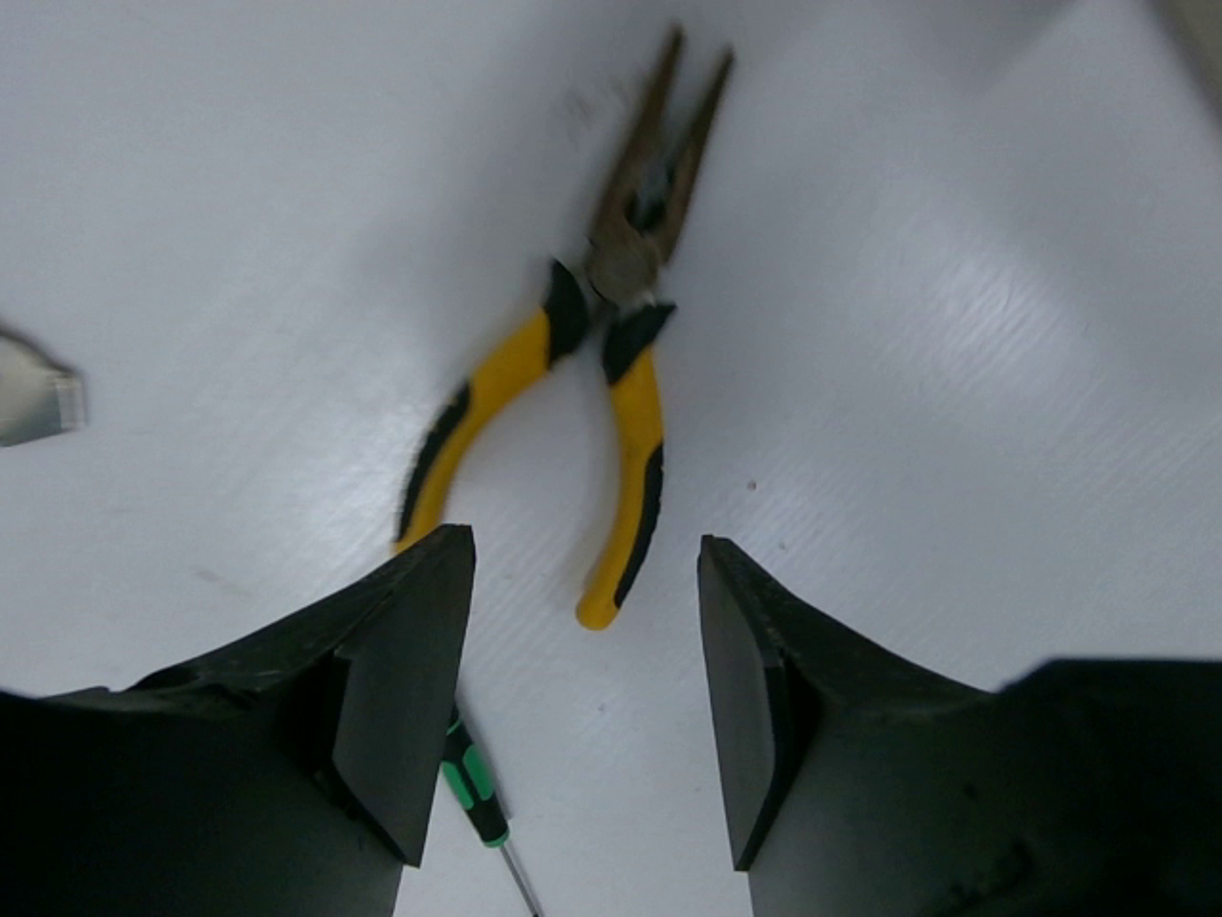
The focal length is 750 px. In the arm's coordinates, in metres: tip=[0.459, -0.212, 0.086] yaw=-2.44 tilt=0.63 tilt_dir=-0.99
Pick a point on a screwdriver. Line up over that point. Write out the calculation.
Screwdriver: pixel (464, 768)
Where the gripper would land: (570, 458)
Gap right in the picture ≈ -0.035 m
Gap up in the picture ≈ -0.099 m
Picture right, in the arm's axes = (cos(yaw), sin(yaw)) = (cos(-2.44), sin(-2.44)) = (-0.764, -0.645)
Picture up, in the arm's axes = (-sin(yaw), cos(yaw)) = (0.645, -0.764)
Move = gap right × picture right + gap up × picture up = -0.035 × (-0.764, -0.645) + (-0.099) × (0.645, -0.764) = (-0.037, 0.098) m
Goal = tip + move = (0.459, -0.212) + (-0.037, 0.098) = (0.422, -0.114) m
Length of the move = √((-0.037)² + 0.098²) = 0.105 m
Already lined up (within 0.02 m)? 0.105 ≥ 0.02, so no
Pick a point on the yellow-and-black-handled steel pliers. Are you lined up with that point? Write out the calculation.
Yellow-and-black-handled steel pliers: pixel (646, 195)
Where the gripper would land: (570, 458)
Gap right in the picture ≈ 0.019 m
Gap up in the picture ≈ 0.073 m
Picture right, in the arm's axes = (cos(yaw), sin(yaw)) = (cos(-2.44), sin(-2.44)) = (-0.764, -0.645)
Picture up, in the arm's axes = (-sin(yaw), cos(yaw)) = (0.645, -0.764)
Move = gap right × picture right + gap up × picture up = 0.019 × (-0.764, -0.645) + 0.073 × (0.645, -0.764) = (0.033, -0.068) m
Goal = tip + move = (0.459, -0.212) + (0.033, -0.068) = (0.492, -0.280) m
Length of the move = √(0.033² + (-0.068)²) = 0.076 m
Lined up (within 0.02 m)? 0.076 ≥ 0.02, so no
